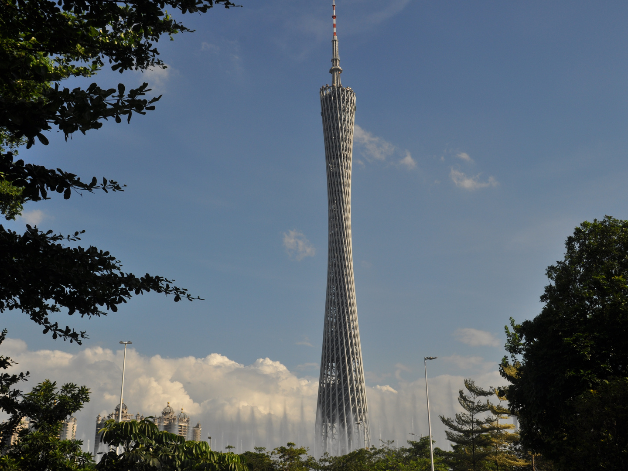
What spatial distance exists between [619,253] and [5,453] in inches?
845

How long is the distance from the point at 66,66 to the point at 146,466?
9.94 metres

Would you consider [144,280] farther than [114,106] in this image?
Yes

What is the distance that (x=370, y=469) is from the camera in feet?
96.3

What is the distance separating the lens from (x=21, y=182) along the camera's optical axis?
475cm

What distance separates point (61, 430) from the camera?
11.6 meters

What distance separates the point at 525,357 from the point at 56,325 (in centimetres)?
1993

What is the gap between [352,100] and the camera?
54760mm

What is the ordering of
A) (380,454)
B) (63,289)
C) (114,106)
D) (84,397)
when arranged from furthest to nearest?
(380,454), (84,397), (63,289), (114,106)

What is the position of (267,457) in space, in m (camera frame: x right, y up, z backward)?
(-2.87, -13.65, -31.47)

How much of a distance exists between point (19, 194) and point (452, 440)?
35784 millimetres

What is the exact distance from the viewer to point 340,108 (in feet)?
176

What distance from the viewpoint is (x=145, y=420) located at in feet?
48.3

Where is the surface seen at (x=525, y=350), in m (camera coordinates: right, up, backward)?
(9.10, -4.94, -21.73)

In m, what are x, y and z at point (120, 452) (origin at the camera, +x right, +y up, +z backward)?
(-6.24, -6.99, -16.59)

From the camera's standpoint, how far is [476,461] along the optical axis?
120 ft

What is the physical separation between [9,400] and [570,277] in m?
20.7

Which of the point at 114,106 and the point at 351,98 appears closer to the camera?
the point at 114,106

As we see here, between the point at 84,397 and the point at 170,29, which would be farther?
the point at 84,397

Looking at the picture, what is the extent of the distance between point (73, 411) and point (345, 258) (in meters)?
39.6

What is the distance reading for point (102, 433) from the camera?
14433 millimetres

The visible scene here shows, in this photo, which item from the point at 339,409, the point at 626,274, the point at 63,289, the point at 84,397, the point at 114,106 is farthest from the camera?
the point at 339,409

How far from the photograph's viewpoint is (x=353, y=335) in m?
48.9
